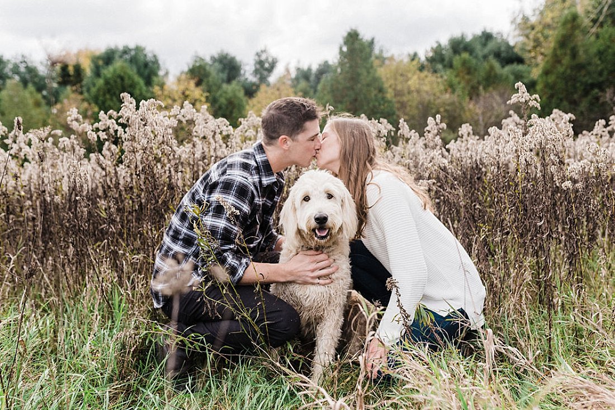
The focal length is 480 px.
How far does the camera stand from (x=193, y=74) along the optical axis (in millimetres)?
24328

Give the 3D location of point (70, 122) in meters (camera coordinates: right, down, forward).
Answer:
(-1.85, -0.65, 3.78)

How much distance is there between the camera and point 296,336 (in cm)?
343

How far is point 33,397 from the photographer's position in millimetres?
2658

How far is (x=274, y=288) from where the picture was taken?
329 cm

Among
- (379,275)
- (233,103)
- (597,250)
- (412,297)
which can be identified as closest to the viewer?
(412,297)

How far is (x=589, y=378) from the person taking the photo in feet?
8.45

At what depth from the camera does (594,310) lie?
326cm

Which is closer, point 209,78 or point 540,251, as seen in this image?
point 540,251

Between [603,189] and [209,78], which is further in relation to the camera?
[209,78]

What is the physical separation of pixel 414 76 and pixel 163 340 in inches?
971

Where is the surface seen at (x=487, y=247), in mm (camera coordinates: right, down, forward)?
(1394, 329, 3744)

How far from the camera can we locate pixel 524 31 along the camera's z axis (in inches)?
1243

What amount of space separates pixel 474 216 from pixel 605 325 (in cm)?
115

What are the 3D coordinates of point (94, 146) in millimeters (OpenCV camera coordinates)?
(-1645, -454, 3734)

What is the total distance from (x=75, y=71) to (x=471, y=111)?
2325 centimetres

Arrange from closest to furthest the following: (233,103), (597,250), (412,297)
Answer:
(412,297) < (597,250) < (233,103)

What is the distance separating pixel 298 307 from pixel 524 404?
1429 millimetres

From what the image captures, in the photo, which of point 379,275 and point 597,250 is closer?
point 379,275

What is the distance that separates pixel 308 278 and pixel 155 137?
1.65 metres

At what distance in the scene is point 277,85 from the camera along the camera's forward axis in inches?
1237

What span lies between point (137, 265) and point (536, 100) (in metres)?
3.22

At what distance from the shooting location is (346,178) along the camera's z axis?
3.30 meters
